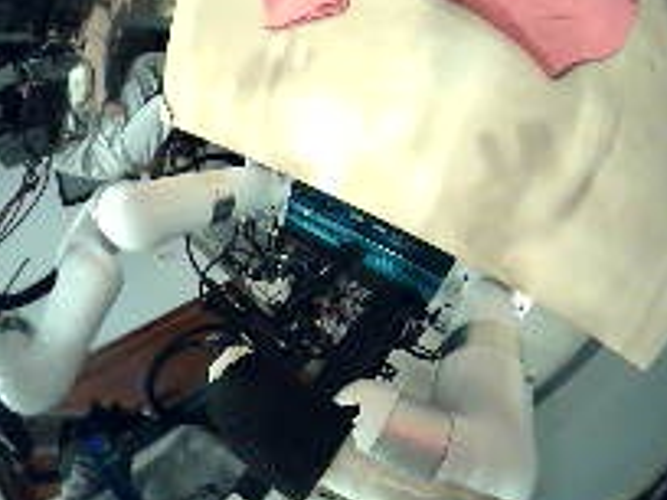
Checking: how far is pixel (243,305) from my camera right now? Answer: 26.6 cm.
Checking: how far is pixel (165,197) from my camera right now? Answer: 28.7 cm.
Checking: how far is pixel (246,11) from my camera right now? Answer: 31.0 cm.
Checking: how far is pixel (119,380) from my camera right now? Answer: 96.2 cm.
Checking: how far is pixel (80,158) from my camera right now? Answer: 82.7 cm.
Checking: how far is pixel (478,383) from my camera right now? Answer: 18.1 cm.
